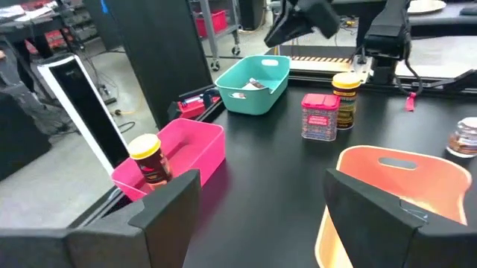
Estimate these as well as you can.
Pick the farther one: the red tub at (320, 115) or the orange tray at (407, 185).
the red tub
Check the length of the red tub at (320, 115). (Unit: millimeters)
92 mm
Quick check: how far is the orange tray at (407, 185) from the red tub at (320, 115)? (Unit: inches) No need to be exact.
7 in
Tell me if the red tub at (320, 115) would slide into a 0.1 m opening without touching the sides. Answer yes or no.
yes
